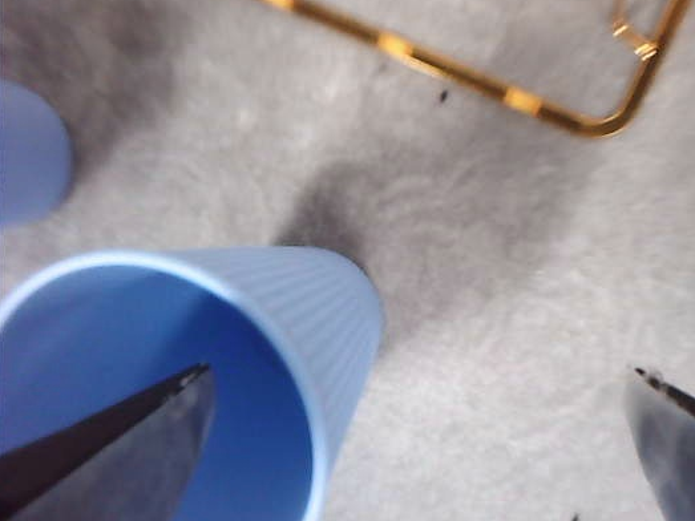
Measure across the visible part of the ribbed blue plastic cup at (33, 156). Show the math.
Real span ≈ 4.7 cm
Endpoints: (33, 93), (33, 219)
Apparent span = 219 - 93 = 126 px
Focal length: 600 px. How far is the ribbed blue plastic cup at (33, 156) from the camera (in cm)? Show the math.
Depth = focal length × real span / apparent span = 600 × 4.7 / 126 = 22.4 cm
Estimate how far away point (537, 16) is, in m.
0.204
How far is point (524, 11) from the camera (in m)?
0.205
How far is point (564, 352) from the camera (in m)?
0.221
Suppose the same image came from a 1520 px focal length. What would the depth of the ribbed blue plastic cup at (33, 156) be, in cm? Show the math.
Depth = focal length × real span / apparent span = 1520 × 4.7 / 126 = 56.7 cm
